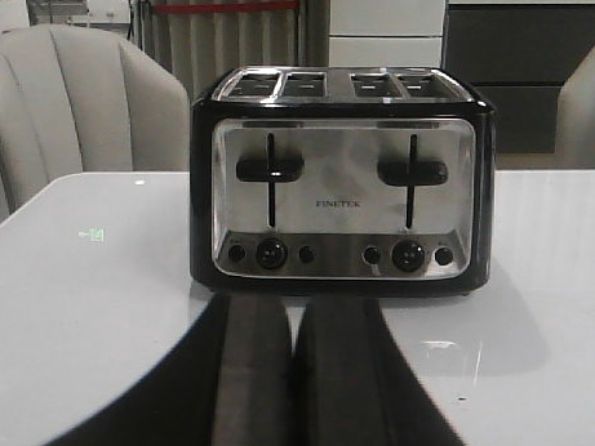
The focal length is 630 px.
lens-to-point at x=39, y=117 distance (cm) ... 150.8
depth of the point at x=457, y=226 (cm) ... 53.2
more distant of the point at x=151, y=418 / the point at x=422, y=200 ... point at x=422, y=200
